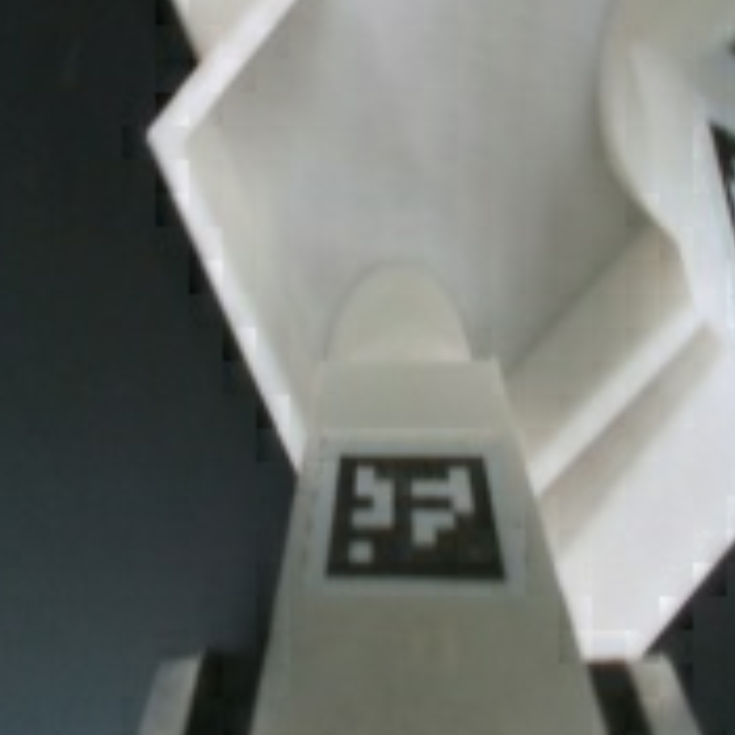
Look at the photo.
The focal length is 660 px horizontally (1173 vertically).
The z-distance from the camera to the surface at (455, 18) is 13.6 centimetres.
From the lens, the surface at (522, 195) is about 14.3 centimetres away.
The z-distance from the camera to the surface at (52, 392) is 14.9 centimetres.
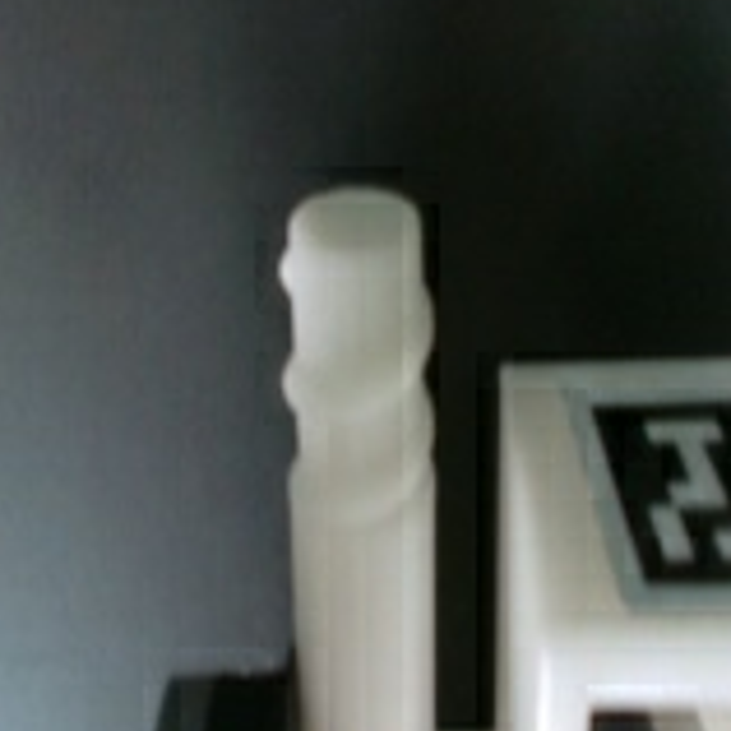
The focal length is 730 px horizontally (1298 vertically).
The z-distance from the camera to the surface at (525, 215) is 8.4 centimetres.
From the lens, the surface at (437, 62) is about 8.0 centimetres away.
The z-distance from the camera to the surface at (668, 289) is 8.5 centimetres.
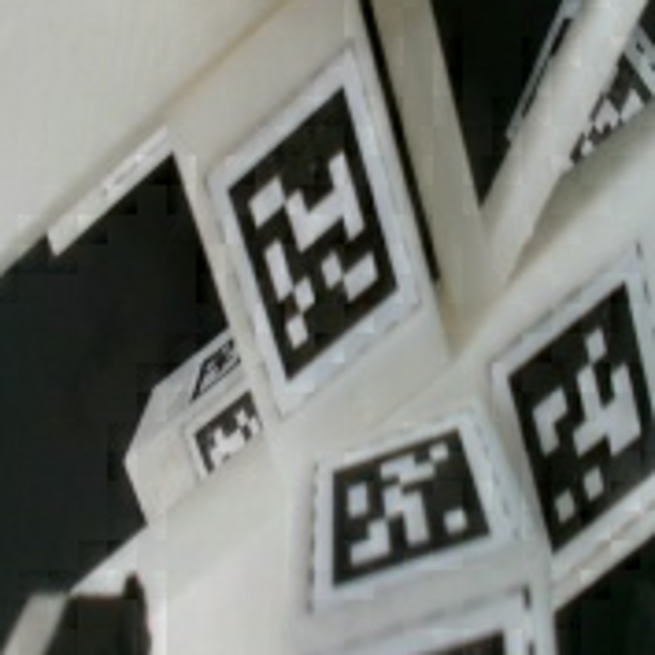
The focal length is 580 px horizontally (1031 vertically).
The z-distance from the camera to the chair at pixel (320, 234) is 9.1 centimetres.
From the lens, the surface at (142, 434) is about 17.8 centimetres away.
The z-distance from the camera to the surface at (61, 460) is 20.7 centimetres.
